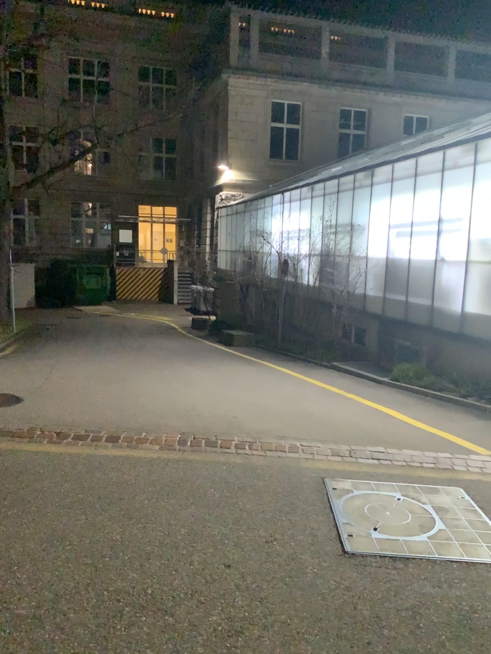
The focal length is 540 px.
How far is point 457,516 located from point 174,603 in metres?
2.11

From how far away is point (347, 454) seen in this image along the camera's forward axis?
4.77 meters

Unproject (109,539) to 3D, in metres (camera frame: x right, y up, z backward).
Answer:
(-0.79, -1.29, -3.20)

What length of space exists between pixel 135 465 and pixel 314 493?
1423mm

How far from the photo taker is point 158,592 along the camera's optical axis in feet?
8.93

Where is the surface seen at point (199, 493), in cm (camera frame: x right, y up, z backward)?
(-32, -125, -390)

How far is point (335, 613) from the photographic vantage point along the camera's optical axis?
8.68 ft

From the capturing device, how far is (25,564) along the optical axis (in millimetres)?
2887

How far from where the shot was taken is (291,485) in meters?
4.12

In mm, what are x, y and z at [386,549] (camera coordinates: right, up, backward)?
(846, -1372, -3244)

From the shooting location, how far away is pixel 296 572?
2.97 meters

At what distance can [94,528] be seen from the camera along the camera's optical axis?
330 cm

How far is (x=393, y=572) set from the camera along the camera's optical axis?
302 cm

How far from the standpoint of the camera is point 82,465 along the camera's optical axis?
4238 mm
